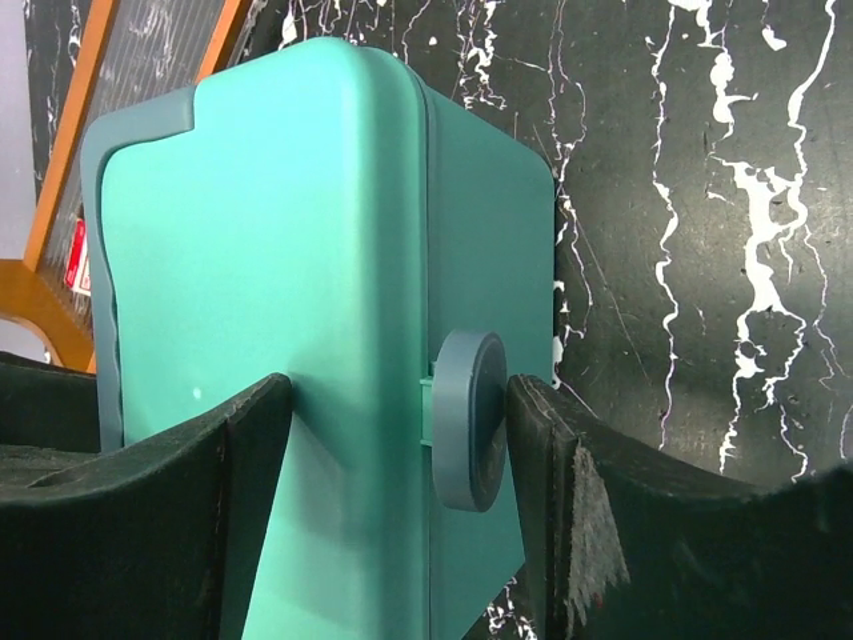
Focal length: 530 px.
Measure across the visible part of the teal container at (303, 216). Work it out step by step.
Real span ≈ 19.7 cm
Opposite edges: (96, 338), (551, 338)
Apparent span = 551 − 96 = 455 px
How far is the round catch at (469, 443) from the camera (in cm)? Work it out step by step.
Real span ≈ 4.4 cm
Opposite edges: (469, 332), (469, 510)
Apparent span = 510 − 332 = 178 px
Depth = focal length × real span ÷ apparent span = 530 × 4.4 ÷ 178 = 13.1 cm
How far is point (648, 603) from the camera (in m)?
0.07
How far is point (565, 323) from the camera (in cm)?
26.2
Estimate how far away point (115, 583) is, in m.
0.06
